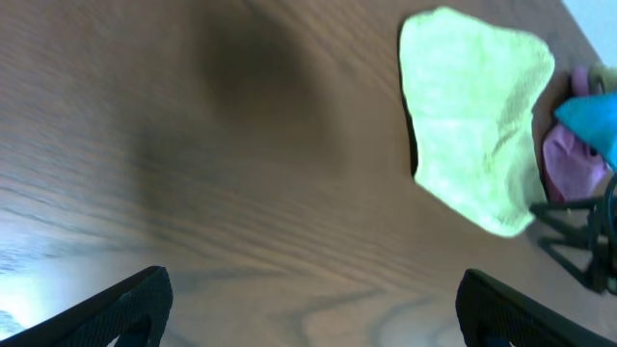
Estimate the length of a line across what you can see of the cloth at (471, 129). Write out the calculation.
Real size ≈ 25.1 cm
Opposite edges: (466, 216), (479, 20)
Size in the image = √((479 − 466)² + (216 − 20)²) = 196 px
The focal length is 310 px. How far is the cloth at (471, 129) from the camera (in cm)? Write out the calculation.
Depth = focal length × real size ÷ size in the image = 310 × 25.1 ÷ 196 = 39.7 cm
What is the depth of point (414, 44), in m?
0.330
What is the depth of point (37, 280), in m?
0.168
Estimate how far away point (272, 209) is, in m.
0.243
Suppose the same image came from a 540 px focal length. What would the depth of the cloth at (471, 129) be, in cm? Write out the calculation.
Depth = focal length × real size ÷ size in the image = 540 × 25.1 ÷ 196 = 69.2 cm
